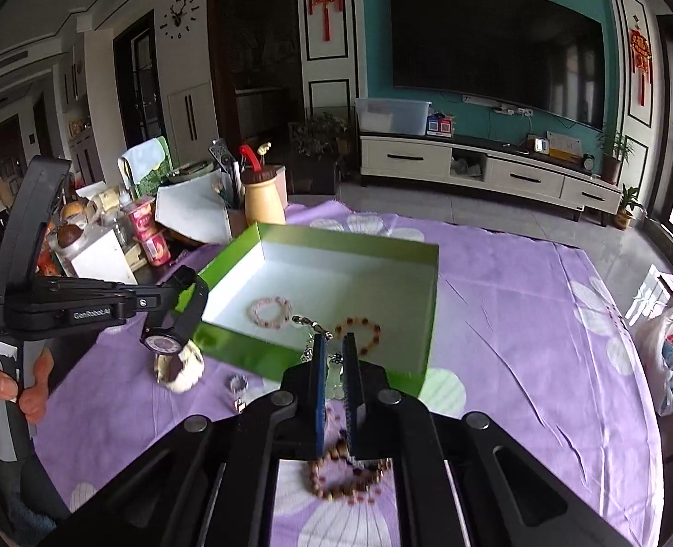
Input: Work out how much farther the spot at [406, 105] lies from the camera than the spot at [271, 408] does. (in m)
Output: 1.43
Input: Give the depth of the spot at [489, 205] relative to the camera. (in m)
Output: 1.67
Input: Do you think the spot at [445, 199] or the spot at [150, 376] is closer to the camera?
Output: spot at [150, 376]
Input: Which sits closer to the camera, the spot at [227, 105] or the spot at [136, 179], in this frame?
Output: spot at [136, 179]
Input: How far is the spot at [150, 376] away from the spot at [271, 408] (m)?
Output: 0.31
